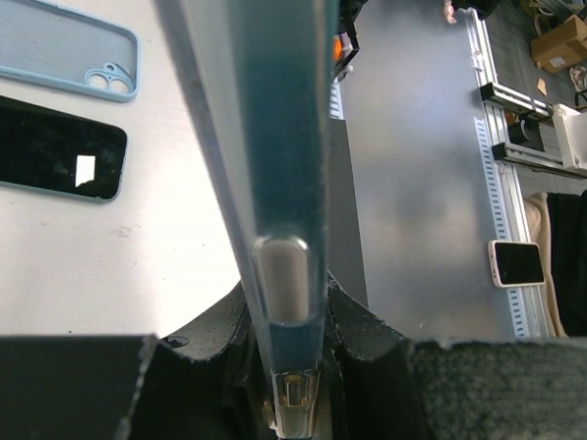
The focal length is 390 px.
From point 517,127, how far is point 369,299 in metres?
0.559

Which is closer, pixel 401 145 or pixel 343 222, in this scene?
pixel 343 222

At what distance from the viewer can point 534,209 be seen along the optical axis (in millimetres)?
844

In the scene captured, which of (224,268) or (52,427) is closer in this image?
(52,427)

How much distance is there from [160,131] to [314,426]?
330 mm

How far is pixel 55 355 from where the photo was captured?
0.033 meters

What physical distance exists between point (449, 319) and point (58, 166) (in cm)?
51.7

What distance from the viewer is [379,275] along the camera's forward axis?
0.493 metres

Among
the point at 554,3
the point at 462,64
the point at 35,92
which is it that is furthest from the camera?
the point at 554,3

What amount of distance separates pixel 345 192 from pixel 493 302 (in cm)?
33.4

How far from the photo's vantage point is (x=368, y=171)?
526 millimetres

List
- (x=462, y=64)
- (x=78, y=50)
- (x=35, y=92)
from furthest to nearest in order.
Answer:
(x=462, y=64) > (x=78, y=50) > (x=35, y=92)

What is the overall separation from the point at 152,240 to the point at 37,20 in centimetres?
21.3

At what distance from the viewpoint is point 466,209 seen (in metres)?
0.638

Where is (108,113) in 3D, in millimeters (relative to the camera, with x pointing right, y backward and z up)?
(-168, -349, 97)

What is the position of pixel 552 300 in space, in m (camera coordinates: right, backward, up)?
(0.510, -0.753, -0.158)

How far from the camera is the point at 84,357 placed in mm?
33

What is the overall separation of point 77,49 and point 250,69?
38.8 cm

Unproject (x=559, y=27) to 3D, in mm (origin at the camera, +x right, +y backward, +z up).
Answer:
(2040, -2934, 1471)

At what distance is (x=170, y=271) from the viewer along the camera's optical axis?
0.349 metres

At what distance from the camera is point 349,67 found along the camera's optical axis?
0.539 m

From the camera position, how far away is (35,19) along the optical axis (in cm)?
32.8
